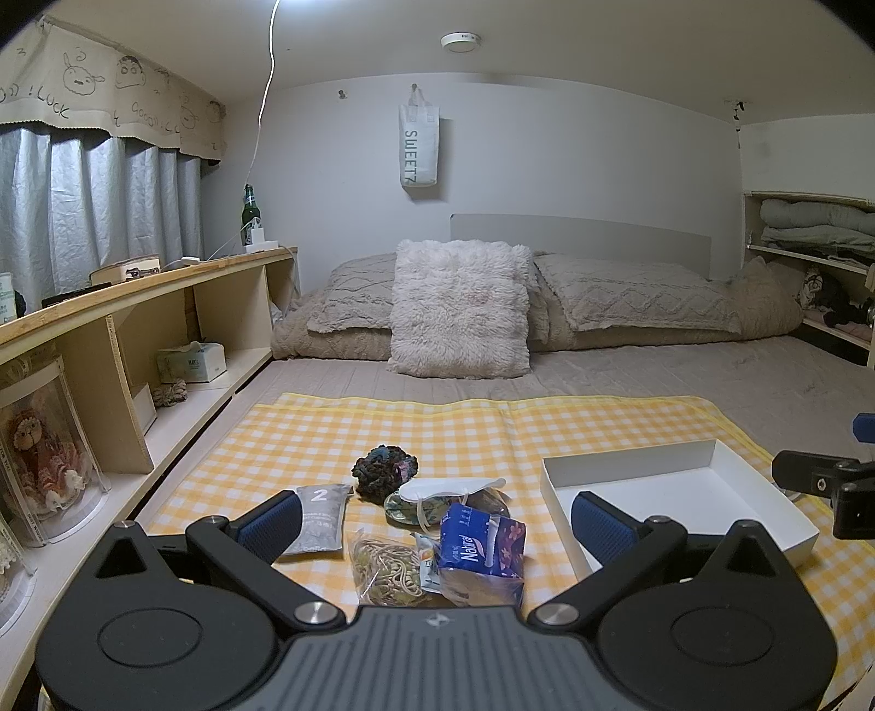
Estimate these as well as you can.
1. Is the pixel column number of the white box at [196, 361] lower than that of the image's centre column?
yes
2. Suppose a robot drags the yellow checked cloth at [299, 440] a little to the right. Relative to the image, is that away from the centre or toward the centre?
toward the centre
